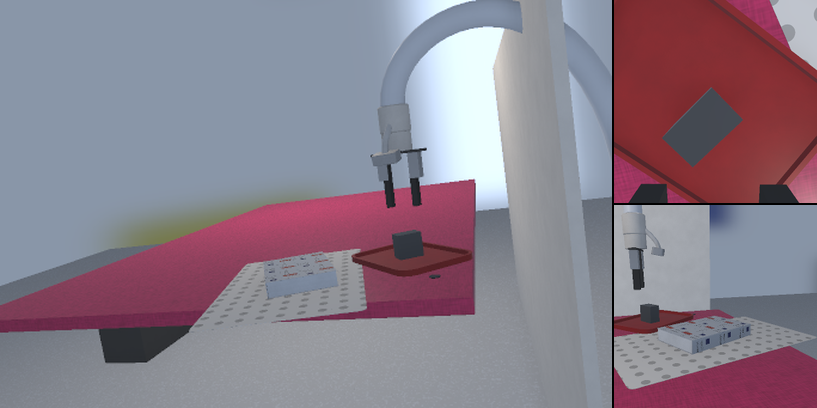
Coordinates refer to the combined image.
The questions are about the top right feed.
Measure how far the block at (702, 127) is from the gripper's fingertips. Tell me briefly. The Euclidean distance from the gripper fingertips to the block at (702, 127) is 6.3cm.
